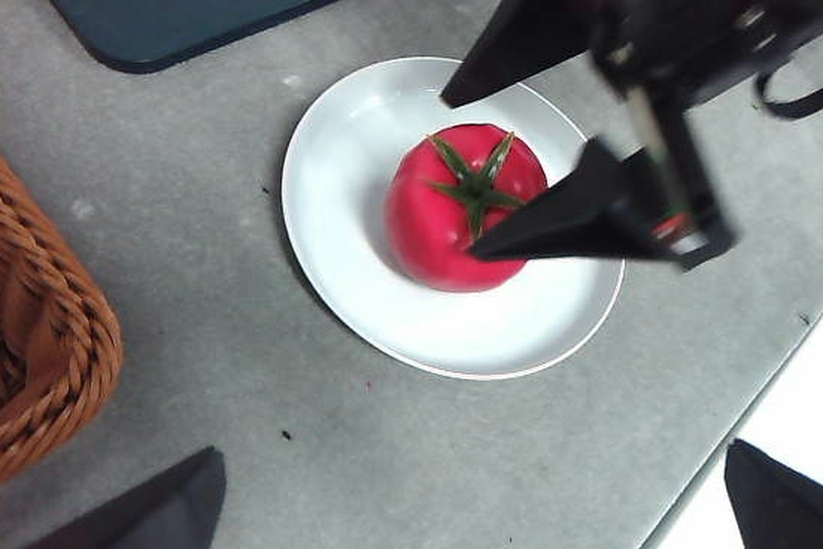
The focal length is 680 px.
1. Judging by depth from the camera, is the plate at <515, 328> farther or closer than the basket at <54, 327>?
Farther
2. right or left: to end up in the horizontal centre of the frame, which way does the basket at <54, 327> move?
Right
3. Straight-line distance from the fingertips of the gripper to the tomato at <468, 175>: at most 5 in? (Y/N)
N
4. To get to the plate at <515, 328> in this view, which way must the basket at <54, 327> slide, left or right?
Right
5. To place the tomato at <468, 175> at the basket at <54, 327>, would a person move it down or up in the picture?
Down
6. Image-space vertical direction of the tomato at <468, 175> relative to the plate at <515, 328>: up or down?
Up
